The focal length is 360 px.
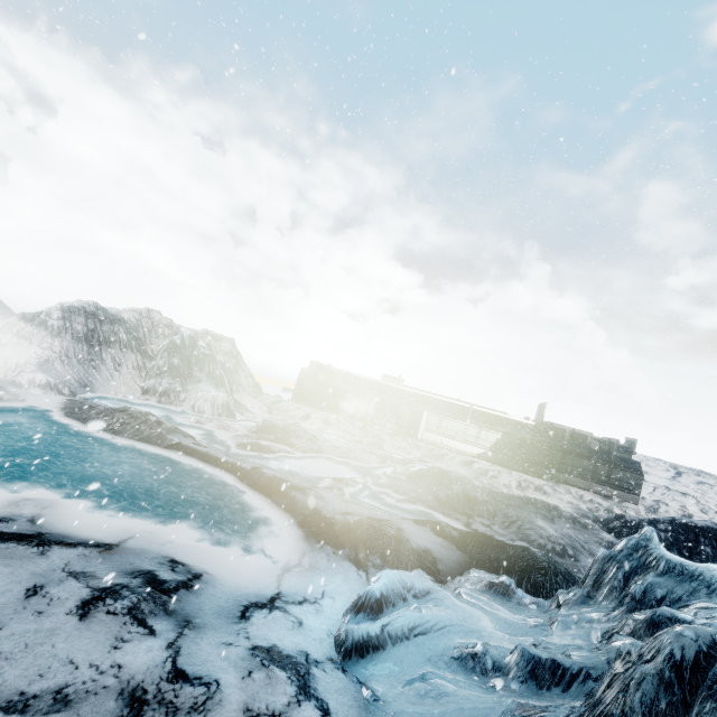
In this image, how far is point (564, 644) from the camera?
580cm

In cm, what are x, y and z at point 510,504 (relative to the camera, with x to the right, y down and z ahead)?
(743, 716, 1755)

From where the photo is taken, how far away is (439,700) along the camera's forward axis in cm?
511

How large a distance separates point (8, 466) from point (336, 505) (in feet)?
32.2

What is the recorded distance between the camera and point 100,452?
43.2 ft

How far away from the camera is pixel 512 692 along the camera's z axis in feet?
16.3

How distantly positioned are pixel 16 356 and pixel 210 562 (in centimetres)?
1895

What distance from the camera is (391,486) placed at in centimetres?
1827

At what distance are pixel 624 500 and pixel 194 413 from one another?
34.1 m

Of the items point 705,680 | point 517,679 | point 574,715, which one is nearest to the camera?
point 705,680

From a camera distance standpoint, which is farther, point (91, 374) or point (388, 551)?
point (91, 374)

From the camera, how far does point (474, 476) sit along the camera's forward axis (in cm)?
2750

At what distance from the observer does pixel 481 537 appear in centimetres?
1198

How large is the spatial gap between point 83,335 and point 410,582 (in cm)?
2437

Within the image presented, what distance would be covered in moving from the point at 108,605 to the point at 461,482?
53.3 ft

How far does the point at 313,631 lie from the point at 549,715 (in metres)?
3.92

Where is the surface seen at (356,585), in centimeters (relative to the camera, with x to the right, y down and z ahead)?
(-4, 537, 849)

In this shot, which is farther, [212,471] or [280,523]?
[212,471]

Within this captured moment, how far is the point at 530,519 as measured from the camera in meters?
16.7

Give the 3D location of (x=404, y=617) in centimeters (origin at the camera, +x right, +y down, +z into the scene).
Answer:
(89, 494, 682)

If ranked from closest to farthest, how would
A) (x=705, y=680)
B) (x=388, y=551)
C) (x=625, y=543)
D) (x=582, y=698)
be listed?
(x=705, y=680), (x=582, y=698), (x=625, y=543), (x=388, y=551)

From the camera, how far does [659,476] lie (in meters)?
42.9
